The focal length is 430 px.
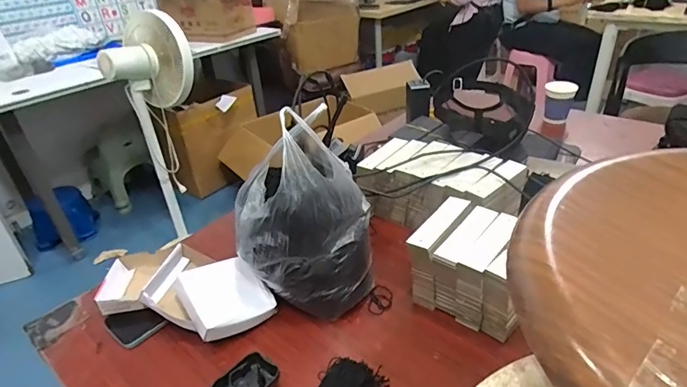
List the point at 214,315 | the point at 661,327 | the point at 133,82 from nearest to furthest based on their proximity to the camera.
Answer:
the point at 661,327 → the point at 214,315 → the point at 133,82

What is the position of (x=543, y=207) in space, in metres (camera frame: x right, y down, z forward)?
(0.128, 0.009, 0.275)

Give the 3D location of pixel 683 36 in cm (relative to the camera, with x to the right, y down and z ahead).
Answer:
(134.7, -62.2, 170.7)

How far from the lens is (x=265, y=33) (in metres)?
2.19

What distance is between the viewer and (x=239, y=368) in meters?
0.50

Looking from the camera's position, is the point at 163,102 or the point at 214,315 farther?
the point at 163,102

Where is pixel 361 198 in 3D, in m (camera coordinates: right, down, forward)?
(0.026, 0.008, 0.604)

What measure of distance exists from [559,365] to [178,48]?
1537 millimetres

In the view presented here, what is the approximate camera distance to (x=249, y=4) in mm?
2133

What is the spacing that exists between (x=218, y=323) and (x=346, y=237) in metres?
0.19

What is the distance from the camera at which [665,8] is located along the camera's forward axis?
6.832 feet

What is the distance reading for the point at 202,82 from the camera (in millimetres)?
2475

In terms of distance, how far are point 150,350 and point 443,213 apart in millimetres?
438

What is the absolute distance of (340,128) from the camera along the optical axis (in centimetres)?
199.1

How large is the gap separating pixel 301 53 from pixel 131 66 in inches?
47.12

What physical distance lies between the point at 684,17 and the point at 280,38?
76.61 inches

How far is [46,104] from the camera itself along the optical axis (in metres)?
1.65

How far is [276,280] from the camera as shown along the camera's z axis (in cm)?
56.2

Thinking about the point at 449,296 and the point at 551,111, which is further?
the point at 551,111

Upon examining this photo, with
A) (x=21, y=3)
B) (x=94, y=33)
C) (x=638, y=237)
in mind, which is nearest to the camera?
(x=638, y=237)

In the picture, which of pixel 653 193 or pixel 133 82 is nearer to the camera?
pixel 653 193

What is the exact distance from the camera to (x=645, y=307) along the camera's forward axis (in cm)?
20.1

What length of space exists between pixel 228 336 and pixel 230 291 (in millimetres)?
58
